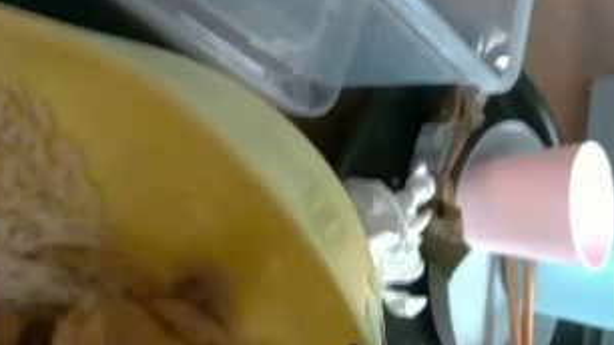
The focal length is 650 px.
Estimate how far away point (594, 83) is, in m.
0.685
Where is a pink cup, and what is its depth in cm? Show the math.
Position in the image: (534, 199)
Opposite edges: (528, 154), (548, 259)
Size in the image = sqrt((548 - 528)^2 + (259 - 154)^2) = 107 px
Actual size ≈ 6.2 cm
Distance from the camera = focal length * actual size / size in the image = 650 * 6.2 / 107 = 37.7 cm
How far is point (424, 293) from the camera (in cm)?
39.1
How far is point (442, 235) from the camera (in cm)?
35.0
